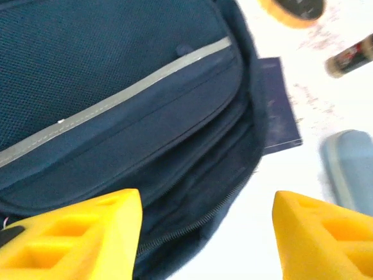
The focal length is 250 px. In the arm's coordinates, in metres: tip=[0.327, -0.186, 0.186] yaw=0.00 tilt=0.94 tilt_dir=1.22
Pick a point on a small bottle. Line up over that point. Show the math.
Small bottle: pixel (366, 51)
Where the gripper would land: (143, 207)
Gap right in the image ≈ 0.306 m
Gap up in the image ≈ 0.230 m
Image right, in the arm's axes = (cos(yaw), sin(yaw)) = (cos(0.00), sin(0.00)) = (1.000, 0.000)
Image up, in the arm's axes = (-sin(yaw), cos(yaw)) = (0.000, 1.000)
Move = gap right × image right + gap up × image up = 0.306 × (1.000, 0.000) + 0.230 × (0.000, 1.000) = (0.306, 0.230) m
New position = tip + move = (0.327, -0.186) + (0.306, 0.230) = (0.633, 0.044) m
Distance to move = √(0.306² + 0.230²) = 0.383 m
Lined up to begin with (within 0.02 m)? 0.383 ≥ 0.02, so no
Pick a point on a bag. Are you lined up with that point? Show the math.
Bag: pixel (116, 94)
Where the gripper would land: (143, 207)
Gap right in the image ≈ -0.033 m
Gap up in the image ≈ 0.086 m
Image right, in the arm's axes = (cos(yaw), sin(yaw)) = (cos(0.00), sin(0.00)) = (1.000, 0.000)
Image up, in the arm's axes = (-sin(yaw), cos(yaw)) = (0.000, 1.000)
Move = gap right × image right + gap up × image up = -0.033 × (1.000, 0.000) + 0.086 × (0.000, 1.000) = (-0.033, 0.086) m
New position = tip + move = (0.327, -0.186) + (-0.033, 0.086) = (0.294, -0.100) m
Distance to move = √((-0.033)² + 0.086²) = 0.092 m
Lined up (within 0.02 m)? 0.092 ≥ 0.02, so no
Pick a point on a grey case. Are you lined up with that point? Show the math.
Grey case: pixel (359, 174)
Where the gripper would land: (143, 207)
Gap right in the image ≈ 0.290 m
Gap up in the image ≈ 0.049 m
Image right, in the arm's axes = (cos(yaw), sin(yaw)) = (cos(0.00), sin(0.00)) = (1.000, 0.000)
Image up, in the arm's axes = (-sin(yaw), cos(yaw)) = (0.000, 1.000)
Move = gap right × image right + gap up × image up = 0.290 × (1.000, 0.000) + 0.049 × (0.000, 1.000) = (0.290, 0.049) m
New position = tip + move = (0.327, -0.186) + (0.290, 0.049) = (0.617, -0.137) m
Distance to move = √(0.290² + 0.049²) = 0.294 m
Lined up (within 0.02 m)? 0.294 ≥ 0.02, so no
